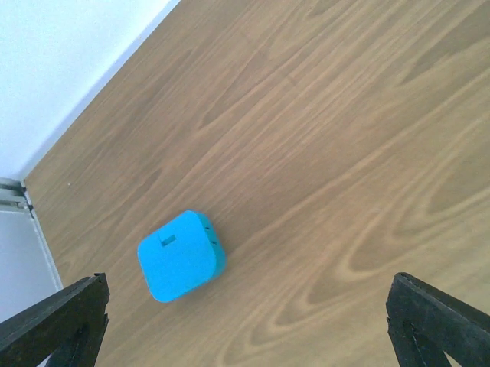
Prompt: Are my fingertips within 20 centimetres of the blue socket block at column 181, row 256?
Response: Yes

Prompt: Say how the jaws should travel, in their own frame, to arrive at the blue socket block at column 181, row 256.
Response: Left by 4.9 centimetres, down by 7.4 centimetres, forward by 11.2 centimetres

